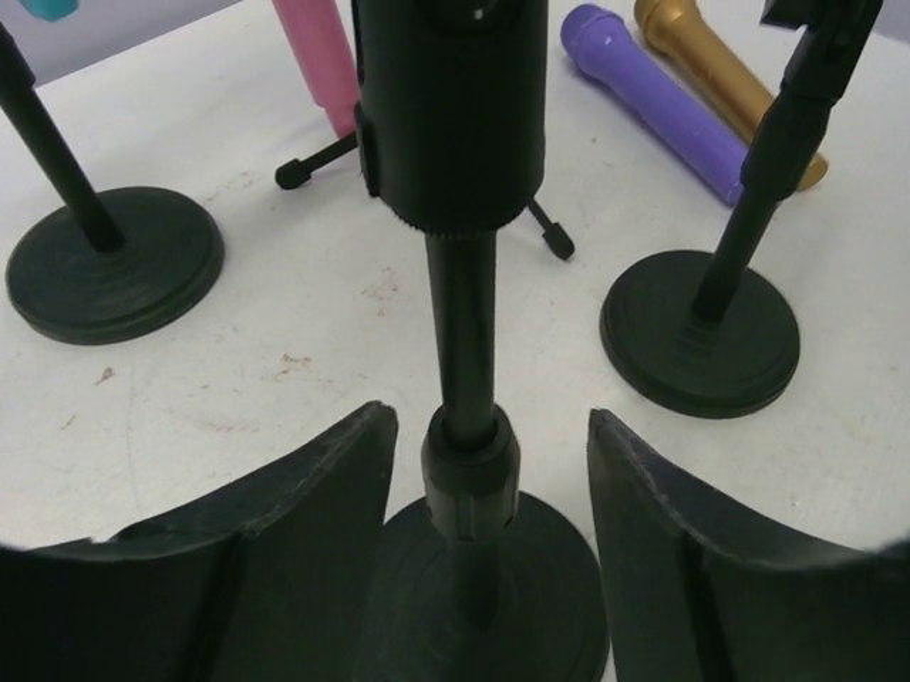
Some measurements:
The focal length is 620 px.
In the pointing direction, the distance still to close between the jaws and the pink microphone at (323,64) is 10.6 inches.
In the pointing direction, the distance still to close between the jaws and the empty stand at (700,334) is 5.3 inches.
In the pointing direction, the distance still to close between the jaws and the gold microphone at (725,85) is 14.3 inches.
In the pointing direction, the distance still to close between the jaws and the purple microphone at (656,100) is 13.3 inches.
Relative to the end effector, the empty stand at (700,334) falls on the right.
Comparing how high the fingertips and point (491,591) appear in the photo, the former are higher.
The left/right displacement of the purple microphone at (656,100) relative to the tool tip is 4.2 inches right.
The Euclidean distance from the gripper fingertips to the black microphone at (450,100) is 3.7 inches.
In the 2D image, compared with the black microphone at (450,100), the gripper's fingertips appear lower.
